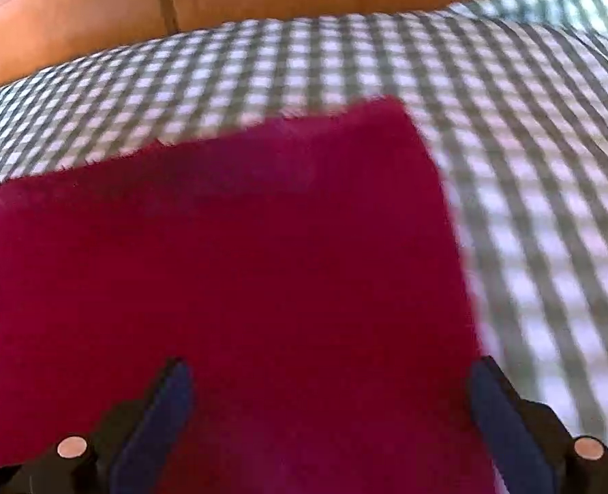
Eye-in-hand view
What is the depth value of point (245, 295), in cm? Answer: About 16.1 cm.
how far away is point (433, 251) from the camera in this shot
Give it in cm. Answer: About 16.3 cm.
What depth does the camera see point (42, 386) at, in cm? Answer: About 14.3 cm.
Please compute the straight-line distance between point (146, 325) and point (245, 295). Give it in cm. Answer: About 4.2 cm.
Need to know if point (146, 285) is further from the camera than point (222, 31). Write 1 for yes and 0 for no. Answer: 0
